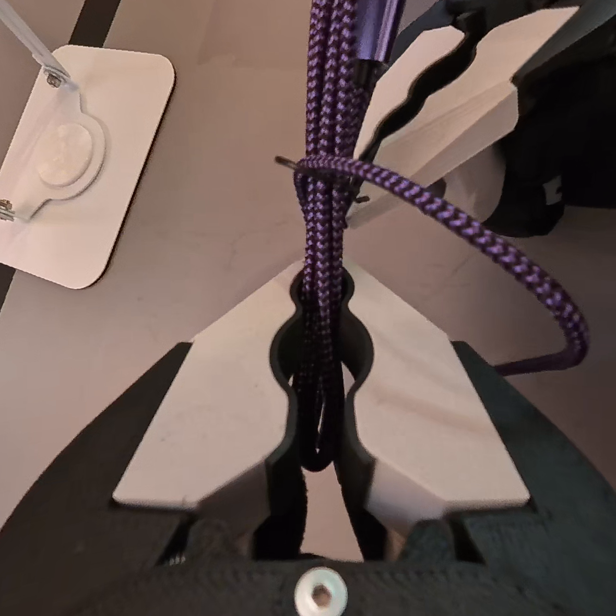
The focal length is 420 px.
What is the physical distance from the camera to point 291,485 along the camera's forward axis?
76 millimetres

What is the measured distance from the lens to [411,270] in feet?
0.94

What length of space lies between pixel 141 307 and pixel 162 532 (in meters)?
0.32

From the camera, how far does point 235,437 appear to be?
0.242ft

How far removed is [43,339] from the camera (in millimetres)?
384

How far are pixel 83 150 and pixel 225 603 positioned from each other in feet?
1.42

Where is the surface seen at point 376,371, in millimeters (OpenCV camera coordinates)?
(14, 13, 86)

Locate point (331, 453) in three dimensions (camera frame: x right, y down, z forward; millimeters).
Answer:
(8, 44, 126)

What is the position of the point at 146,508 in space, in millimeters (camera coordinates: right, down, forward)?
(-24, 30, 64)

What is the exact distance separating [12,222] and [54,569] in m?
0.45

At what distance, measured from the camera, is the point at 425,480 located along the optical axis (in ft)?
0.21

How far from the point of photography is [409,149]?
5.14 inches

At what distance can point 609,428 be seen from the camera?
9.23 inches

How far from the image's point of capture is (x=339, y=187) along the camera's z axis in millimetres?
109

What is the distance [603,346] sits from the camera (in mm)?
242

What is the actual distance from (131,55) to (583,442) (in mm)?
482
